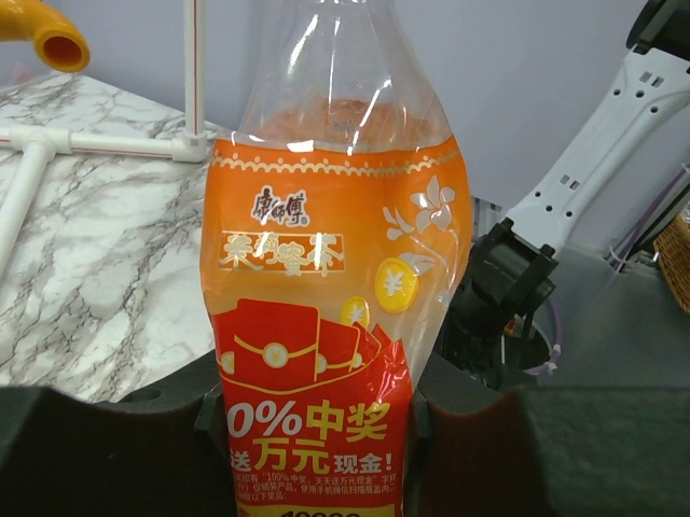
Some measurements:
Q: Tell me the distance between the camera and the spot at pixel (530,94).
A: 62.2 centimetres.
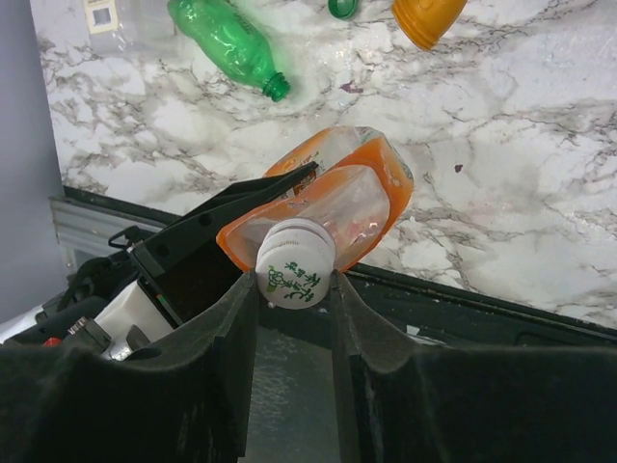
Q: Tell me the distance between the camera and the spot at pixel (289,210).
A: 18.8 centimetres.
